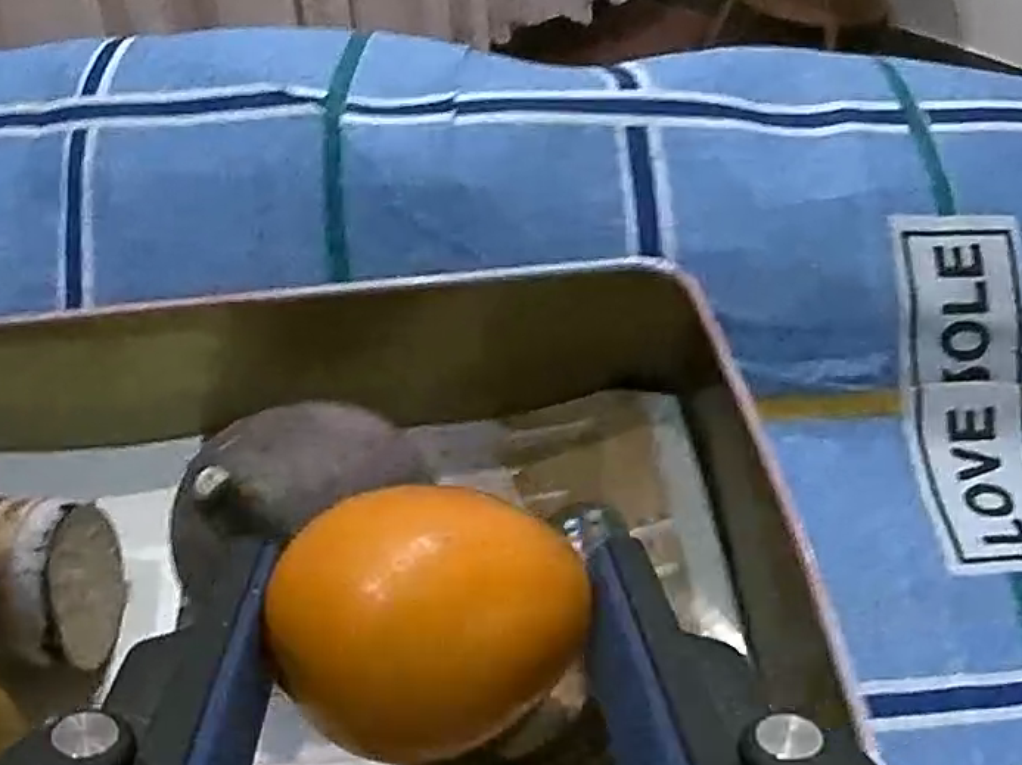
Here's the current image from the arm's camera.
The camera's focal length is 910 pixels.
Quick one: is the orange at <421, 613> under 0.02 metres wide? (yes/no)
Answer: No
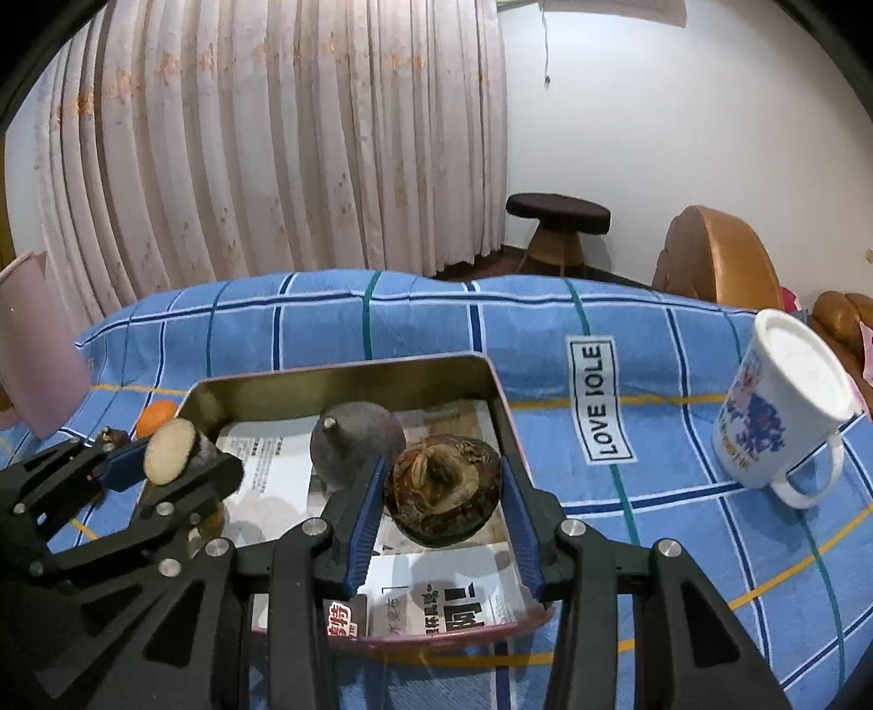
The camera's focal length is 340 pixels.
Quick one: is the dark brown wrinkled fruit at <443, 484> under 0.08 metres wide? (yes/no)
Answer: Yes
